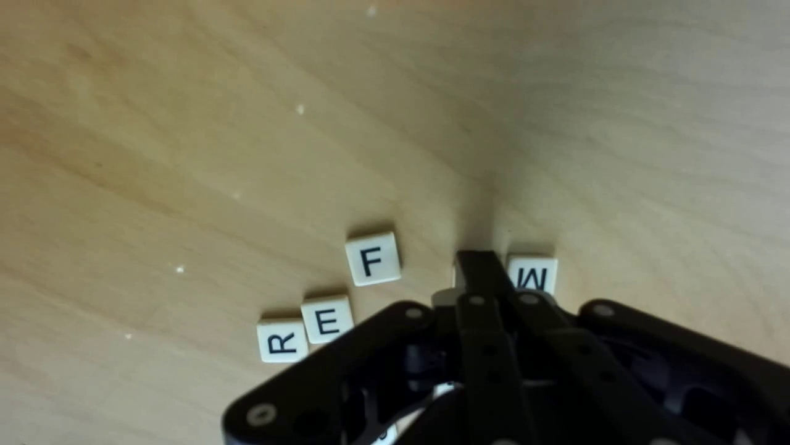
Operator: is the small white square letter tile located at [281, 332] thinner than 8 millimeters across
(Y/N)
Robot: N
